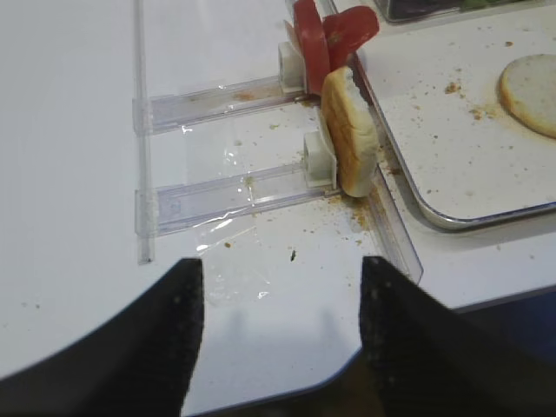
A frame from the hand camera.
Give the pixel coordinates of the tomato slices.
(325, 43)
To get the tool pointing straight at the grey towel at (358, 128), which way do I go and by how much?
I can't see the grey towel here.
